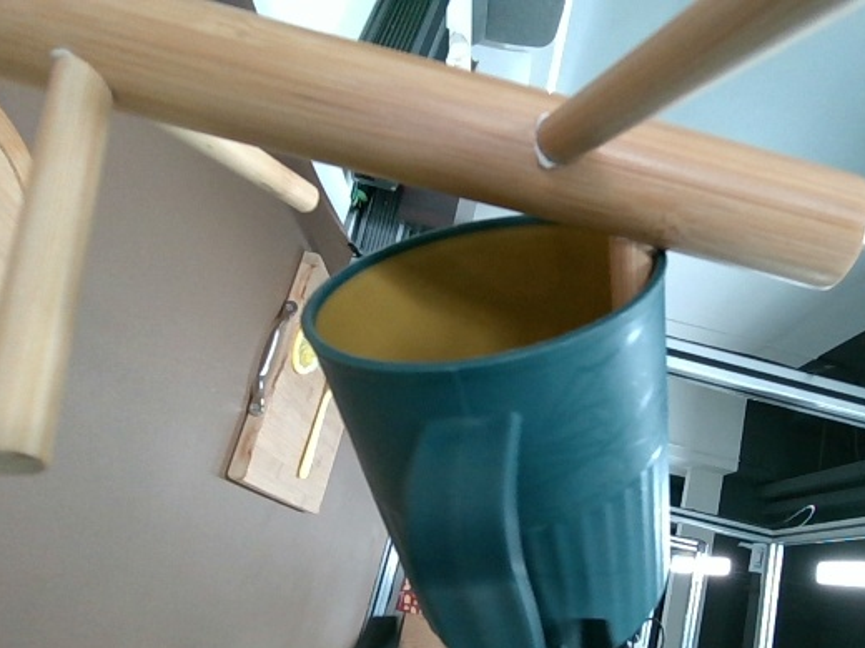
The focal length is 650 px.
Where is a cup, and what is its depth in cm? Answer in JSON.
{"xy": [501, 397], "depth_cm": 11.3}
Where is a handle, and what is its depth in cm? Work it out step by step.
Pixel: (464, 564)
Opposite edges: (416, 590), (528, 576)
Span in pixels = sqrt((528 - 416)^2 + (590 - 576)^2) = 113 px
Real span ≈ 2.1 cm
Depth = focal length * real span / span in pixels = 650 * 2.1 / 113 = 12.1 cm
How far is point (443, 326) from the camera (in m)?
0.176
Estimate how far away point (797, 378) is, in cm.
81.4
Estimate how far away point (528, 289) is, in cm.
17.3
